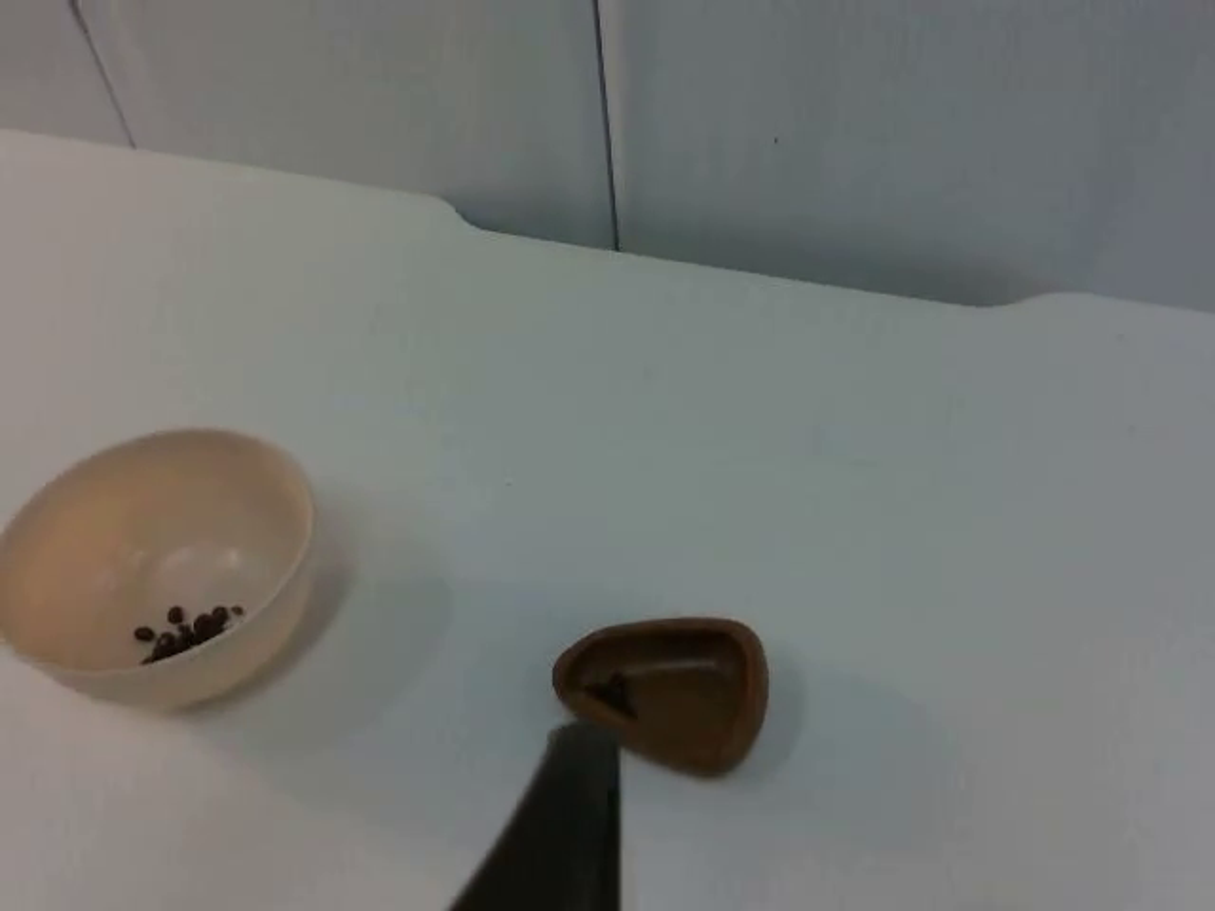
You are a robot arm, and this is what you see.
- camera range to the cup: 52.1 centimeters
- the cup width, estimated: 9.1 centimeters
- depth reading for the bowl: 57.4 centimeters
